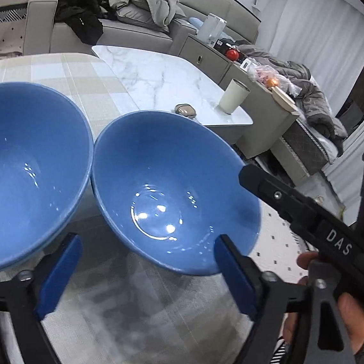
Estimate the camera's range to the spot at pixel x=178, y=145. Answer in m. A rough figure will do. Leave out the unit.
0.26
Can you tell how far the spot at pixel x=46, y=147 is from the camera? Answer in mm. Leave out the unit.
175
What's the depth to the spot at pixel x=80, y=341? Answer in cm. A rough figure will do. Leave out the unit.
14
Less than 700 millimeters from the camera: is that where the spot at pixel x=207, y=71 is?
No.
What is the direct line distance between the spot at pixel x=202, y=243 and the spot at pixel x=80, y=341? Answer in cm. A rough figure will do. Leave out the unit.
18
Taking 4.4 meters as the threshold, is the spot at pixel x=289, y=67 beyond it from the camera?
No.
